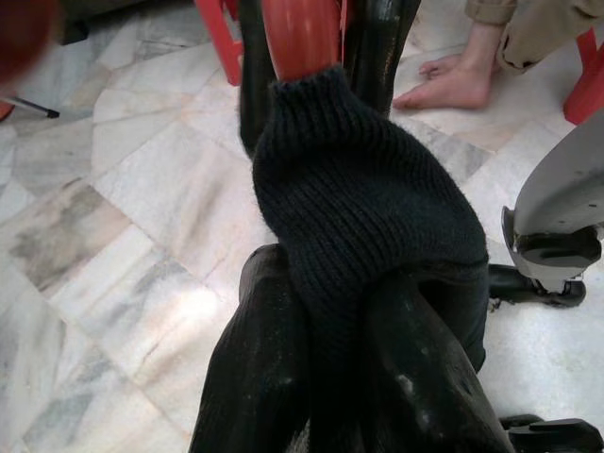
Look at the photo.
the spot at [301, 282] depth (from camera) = 6 centimetres
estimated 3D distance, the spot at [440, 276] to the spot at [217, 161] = 100 centimetres
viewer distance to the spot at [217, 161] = 103 centimetres
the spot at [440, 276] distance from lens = 8 centimetres
